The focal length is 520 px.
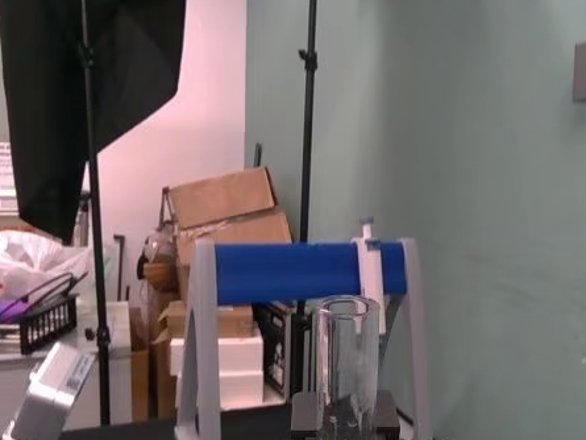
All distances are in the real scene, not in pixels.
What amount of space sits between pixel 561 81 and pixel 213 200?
3.982ft

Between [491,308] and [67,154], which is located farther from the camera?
[67,154]

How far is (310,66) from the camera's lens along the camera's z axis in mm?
1105

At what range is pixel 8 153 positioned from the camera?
8.152 ft

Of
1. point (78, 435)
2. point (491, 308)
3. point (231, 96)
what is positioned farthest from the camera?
point (231, 96)

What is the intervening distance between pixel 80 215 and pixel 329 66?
0.952 meters

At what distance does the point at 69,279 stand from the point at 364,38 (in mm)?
1009

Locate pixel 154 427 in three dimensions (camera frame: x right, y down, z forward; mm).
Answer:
(-188, 284, 710)

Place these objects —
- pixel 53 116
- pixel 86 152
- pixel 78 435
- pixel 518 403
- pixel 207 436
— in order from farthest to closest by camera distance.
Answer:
1. pixel 86 152
2. pixel 53 116
3. pixel 518 403
4. pixel 78 435
5. pixel 207 436

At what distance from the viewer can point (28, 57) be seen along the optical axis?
1046 mm

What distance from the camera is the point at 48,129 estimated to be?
1.069 meters

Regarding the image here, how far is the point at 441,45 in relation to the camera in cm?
113.0

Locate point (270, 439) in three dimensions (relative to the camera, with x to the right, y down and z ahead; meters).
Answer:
(-0.030, 0.296, 0.697)

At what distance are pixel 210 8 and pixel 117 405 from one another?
79.69 inches

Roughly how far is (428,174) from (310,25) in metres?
0.424

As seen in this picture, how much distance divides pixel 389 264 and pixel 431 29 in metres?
0.713

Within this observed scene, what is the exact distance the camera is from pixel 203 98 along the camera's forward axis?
2.608 metres

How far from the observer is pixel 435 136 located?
3.779 feet

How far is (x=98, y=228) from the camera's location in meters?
1.124

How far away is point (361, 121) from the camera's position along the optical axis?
4.840 feet

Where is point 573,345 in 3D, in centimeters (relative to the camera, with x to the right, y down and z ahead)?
(45.1, 20.2, 81.0)

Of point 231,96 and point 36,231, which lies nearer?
point 36,231
